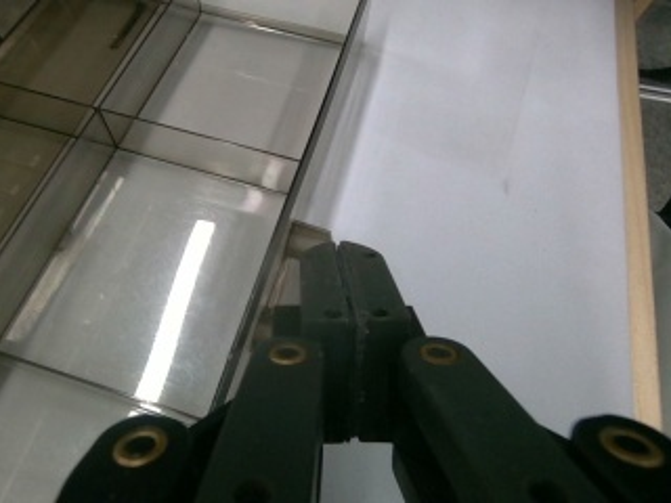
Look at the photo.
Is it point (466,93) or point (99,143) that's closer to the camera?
Point (99,143).
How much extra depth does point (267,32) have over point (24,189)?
4.5 cm.
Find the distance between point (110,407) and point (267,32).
14.8 cm.
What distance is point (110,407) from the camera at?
11.0 cm.
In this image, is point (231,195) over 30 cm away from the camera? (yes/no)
No.
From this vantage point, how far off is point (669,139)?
113.0 cm.
